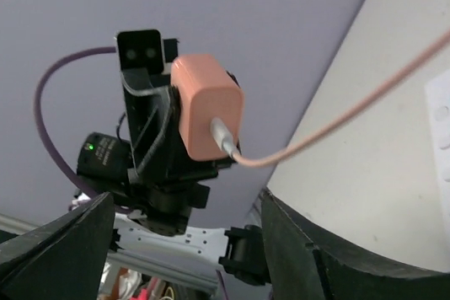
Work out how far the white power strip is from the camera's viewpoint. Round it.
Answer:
0.41 metres
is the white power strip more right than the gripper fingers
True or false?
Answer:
true
